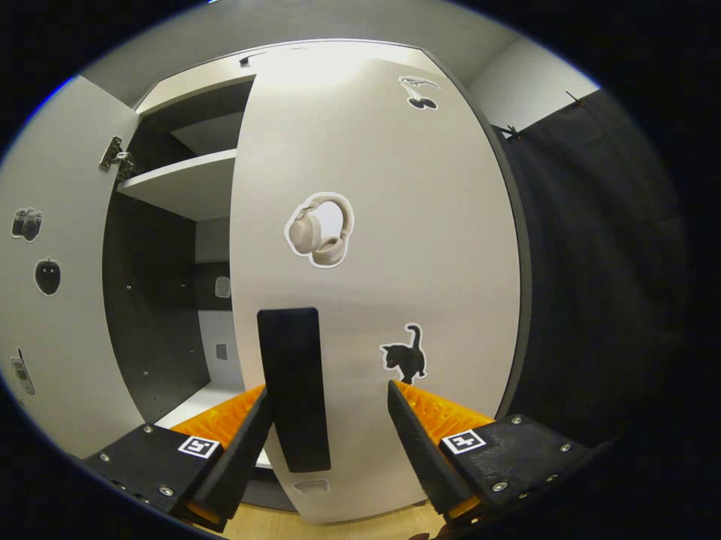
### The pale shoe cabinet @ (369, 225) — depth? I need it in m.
About 0.161 meters

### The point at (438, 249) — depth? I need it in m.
About 0.171 meters

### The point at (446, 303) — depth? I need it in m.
About 0.172 meters

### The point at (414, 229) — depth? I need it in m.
About 0.167 meters

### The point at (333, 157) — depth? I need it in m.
About 0.157 meters

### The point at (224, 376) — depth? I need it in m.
About 0.401 meters

